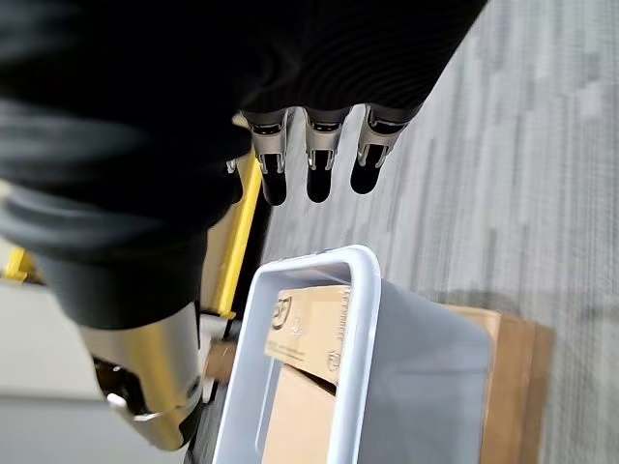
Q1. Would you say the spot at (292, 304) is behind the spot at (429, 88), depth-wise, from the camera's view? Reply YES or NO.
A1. YES

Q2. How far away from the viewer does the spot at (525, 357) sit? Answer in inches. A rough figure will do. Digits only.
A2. 18

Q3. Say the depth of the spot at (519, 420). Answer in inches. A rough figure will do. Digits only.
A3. 18

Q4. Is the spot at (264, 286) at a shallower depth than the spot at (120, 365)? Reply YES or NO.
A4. NO

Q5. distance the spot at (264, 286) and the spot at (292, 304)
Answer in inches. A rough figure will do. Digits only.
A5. 4

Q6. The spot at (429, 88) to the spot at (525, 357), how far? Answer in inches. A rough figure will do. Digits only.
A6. 21

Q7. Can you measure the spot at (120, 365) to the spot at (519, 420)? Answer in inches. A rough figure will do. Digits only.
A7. 23

